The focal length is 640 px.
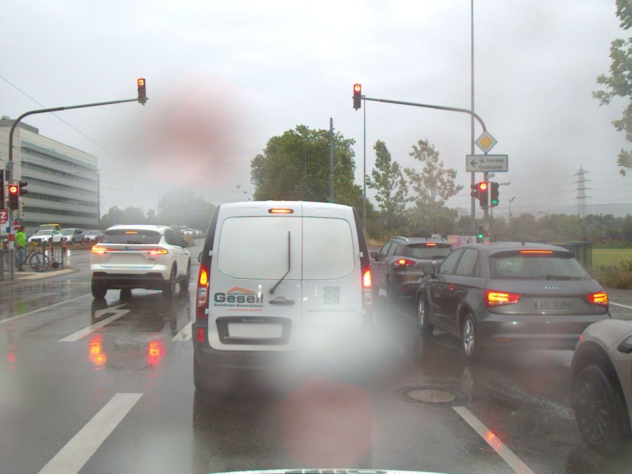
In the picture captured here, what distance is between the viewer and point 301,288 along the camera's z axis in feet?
18.9

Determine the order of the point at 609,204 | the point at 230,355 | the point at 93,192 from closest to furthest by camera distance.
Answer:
1. the point at 230,355
2. the point at 93,192
3. the point at 609,204

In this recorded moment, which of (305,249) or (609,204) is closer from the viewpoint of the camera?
(305,249)

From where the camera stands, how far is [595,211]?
73.5ft

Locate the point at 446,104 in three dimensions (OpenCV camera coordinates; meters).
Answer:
(4.75, -4.61, 23.36)

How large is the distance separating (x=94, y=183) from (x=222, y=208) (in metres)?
9.18

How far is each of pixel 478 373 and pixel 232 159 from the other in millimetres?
3703

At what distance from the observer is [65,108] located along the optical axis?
74.1 ft

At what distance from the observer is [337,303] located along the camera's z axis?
5.79m

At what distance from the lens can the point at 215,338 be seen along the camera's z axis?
18.8 ft

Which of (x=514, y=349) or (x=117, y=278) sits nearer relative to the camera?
(x=514, y=349)

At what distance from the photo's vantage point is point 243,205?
19.2 feet

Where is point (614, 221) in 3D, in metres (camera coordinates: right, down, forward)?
(10.23, -0.51, 22.08)

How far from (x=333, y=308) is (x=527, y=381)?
2874 millimetres

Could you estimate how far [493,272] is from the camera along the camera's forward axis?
7.52 m

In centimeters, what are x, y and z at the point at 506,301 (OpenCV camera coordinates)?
(221, 71, 742)

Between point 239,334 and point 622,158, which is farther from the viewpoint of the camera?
point 622,158

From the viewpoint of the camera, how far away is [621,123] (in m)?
18.5

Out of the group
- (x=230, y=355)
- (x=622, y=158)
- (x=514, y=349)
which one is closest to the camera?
(x=230, y=355)

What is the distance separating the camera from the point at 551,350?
725 cm

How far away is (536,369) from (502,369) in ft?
1.26

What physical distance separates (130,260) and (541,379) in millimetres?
9533

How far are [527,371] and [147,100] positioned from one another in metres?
18.6
